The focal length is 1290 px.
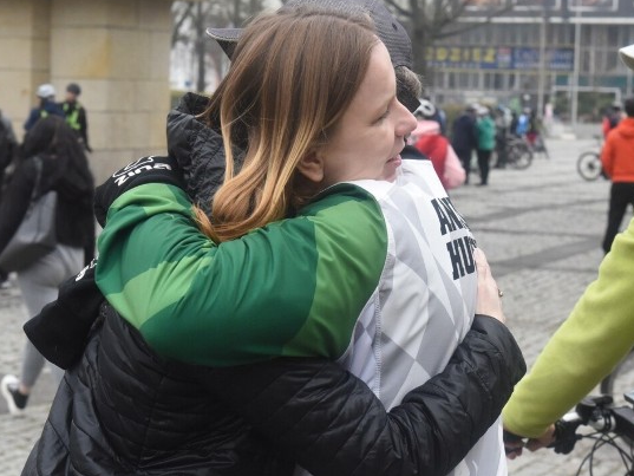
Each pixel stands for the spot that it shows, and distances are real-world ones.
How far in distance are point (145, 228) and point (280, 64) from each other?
30 centimetres

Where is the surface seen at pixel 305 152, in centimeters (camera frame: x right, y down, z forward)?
(-2, -12, 184)

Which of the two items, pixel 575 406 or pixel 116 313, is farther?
pixel 575 406

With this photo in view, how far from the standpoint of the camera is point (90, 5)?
61.5ft

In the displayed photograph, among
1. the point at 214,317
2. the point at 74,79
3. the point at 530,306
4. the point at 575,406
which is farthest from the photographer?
the point at 74,79

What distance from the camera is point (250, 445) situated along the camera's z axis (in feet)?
6.03

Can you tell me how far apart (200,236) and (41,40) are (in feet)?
59.5

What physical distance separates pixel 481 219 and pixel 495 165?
1676cm

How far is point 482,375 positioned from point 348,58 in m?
0.50

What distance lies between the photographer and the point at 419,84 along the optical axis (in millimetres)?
2108

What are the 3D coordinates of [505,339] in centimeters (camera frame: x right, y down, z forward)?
(29, 16, 198)

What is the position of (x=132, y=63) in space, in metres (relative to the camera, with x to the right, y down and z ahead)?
(-2.72, -2.58, 19.12)

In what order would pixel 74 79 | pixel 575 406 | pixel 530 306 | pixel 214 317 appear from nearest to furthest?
1. pixel 214 317
2. pixel 575 406
3. pixel 530 306
4. pixel 74 79

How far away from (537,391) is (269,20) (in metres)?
1.28

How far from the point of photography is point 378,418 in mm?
1789

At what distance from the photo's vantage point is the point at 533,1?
1546 inches

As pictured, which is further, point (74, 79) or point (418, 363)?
point (74, 79)

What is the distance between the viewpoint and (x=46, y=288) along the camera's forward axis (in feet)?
25.0

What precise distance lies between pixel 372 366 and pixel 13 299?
33.7 feet

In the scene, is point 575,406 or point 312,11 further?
point 575,406

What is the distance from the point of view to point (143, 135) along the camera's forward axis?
768 inches

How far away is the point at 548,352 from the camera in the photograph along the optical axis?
286cm

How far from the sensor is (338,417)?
177 cm
